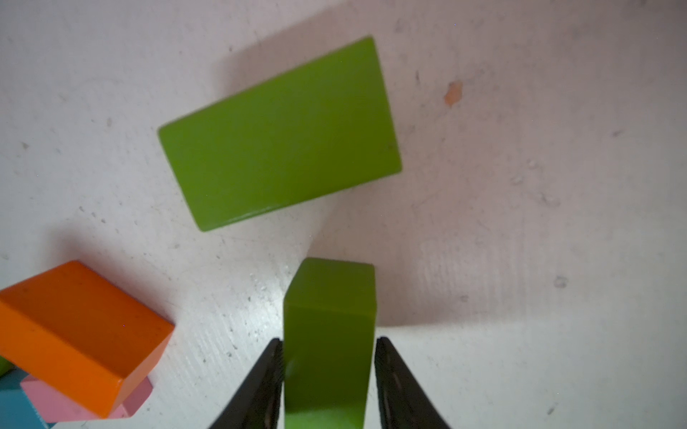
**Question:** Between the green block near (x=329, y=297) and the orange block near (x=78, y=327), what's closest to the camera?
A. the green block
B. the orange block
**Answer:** A. the green block

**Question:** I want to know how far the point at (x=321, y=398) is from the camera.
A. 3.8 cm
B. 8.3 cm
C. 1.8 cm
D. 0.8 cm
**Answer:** B. 8.3 cm

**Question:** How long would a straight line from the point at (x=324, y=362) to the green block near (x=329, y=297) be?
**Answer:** 2.0 cm.

